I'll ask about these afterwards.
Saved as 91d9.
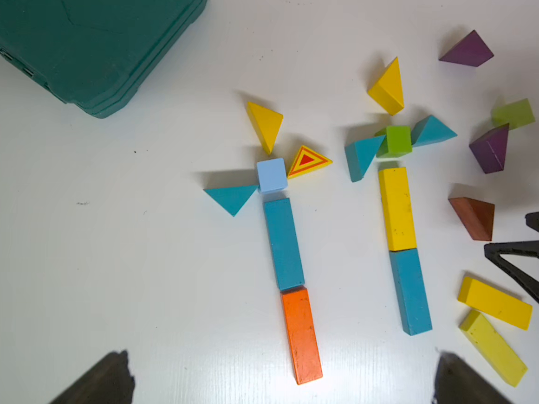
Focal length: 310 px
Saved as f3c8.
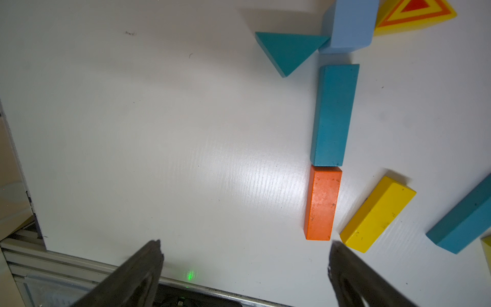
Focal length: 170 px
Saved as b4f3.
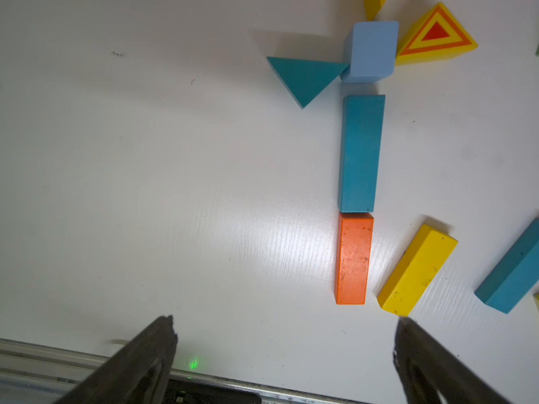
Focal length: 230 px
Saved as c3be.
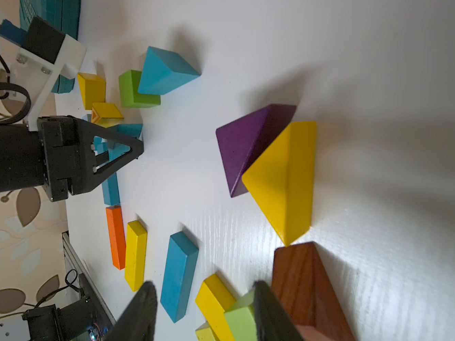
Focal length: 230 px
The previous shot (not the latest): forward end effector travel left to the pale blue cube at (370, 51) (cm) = 11.5
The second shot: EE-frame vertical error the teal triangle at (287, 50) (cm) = up 9.4
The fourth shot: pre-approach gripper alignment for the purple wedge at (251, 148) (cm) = right 2.7 and up 4.1
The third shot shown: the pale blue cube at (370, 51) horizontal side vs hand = right
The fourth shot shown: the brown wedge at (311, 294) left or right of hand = right
